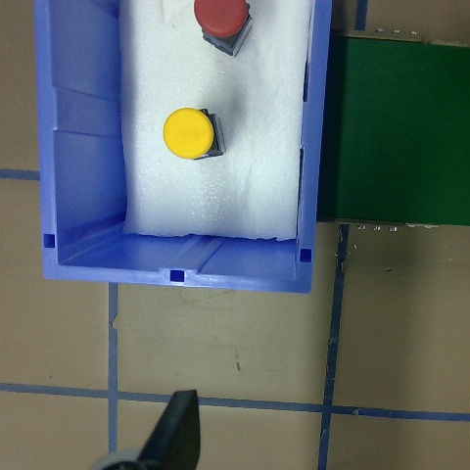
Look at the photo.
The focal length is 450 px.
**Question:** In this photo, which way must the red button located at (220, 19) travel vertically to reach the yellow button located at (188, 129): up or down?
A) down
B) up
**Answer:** A

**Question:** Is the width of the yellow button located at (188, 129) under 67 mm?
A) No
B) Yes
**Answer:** B

